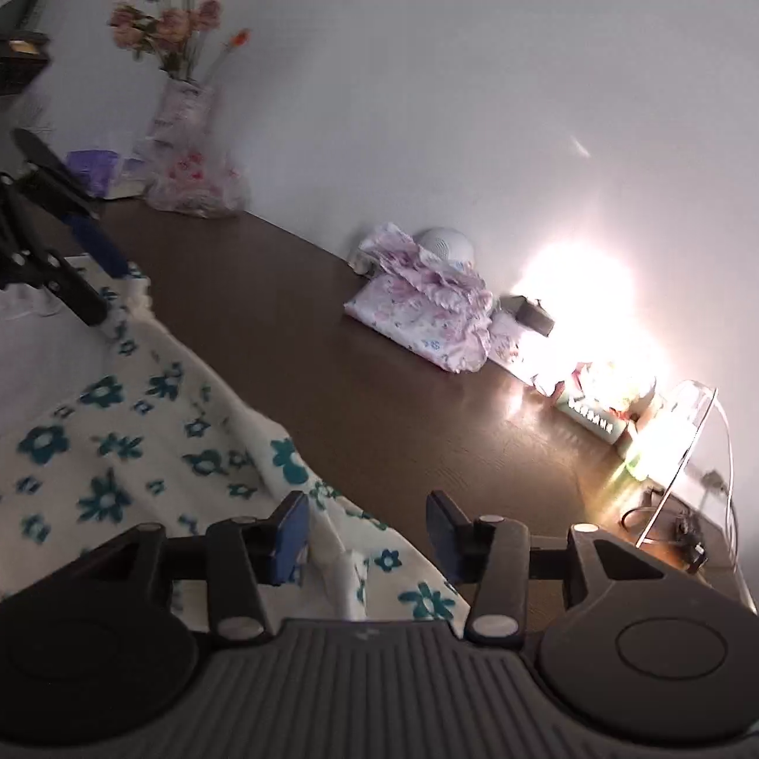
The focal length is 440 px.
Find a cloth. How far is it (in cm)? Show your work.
Pixel: (429, 304)
Opposite edges: (399, 344), (446, 261)
Apparent size = √((446 - 399)² + (344 - 261)²) = 95 px
Real size ≈ 11.2 cm
Depth = focal length × real size / apparent size = 440 × 11.2 / 95 = 51.9 cm
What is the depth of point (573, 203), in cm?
53.8
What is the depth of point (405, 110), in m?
0.61
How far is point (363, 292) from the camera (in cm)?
52.1
